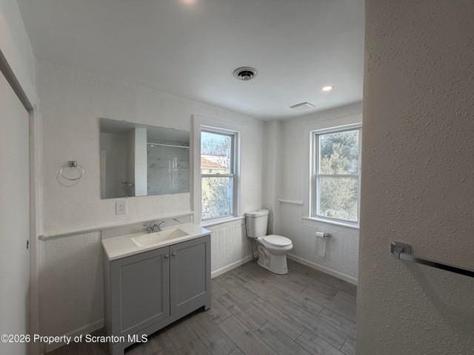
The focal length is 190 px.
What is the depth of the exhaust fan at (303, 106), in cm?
252.5
